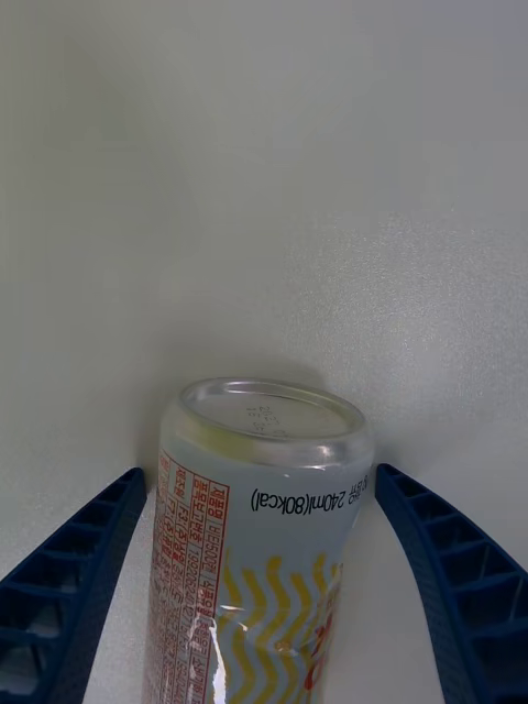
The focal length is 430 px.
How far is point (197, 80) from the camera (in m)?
0.118
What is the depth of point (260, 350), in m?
0.130
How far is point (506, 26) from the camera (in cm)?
11.4
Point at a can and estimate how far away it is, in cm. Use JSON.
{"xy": [259, 528], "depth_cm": 8.7}
